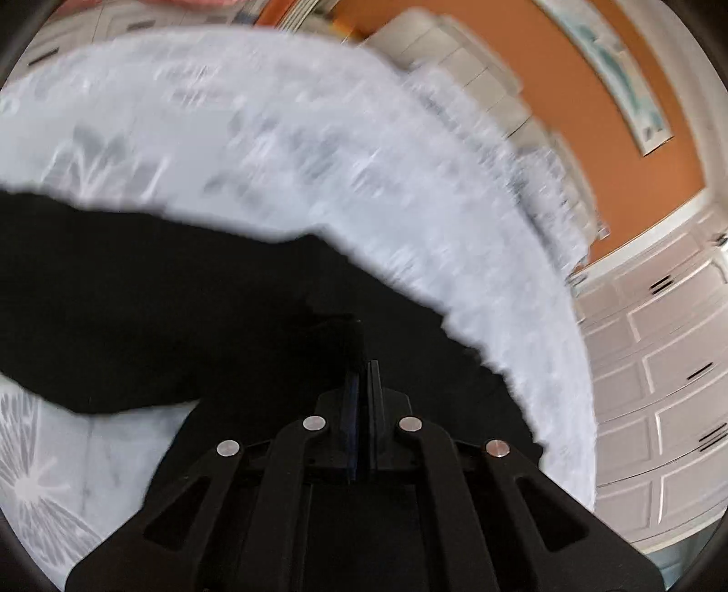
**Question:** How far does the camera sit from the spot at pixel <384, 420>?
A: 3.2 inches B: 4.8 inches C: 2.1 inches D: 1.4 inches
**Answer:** A

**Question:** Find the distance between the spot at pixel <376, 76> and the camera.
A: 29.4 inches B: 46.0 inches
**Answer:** A

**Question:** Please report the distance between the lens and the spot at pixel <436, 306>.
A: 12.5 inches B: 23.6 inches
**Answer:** A

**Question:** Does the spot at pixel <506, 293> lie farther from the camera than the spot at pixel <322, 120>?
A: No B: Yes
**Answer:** B

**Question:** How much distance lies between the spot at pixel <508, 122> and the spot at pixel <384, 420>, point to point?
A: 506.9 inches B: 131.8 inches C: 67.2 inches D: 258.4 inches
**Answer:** C

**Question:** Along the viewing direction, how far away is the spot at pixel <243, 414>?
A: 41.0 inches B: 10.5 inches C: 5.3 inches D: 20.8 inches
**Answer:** C

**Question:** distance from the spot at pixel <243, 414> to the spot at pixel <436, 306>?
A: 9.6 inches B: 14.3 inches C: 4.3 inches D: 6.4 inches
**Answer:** A

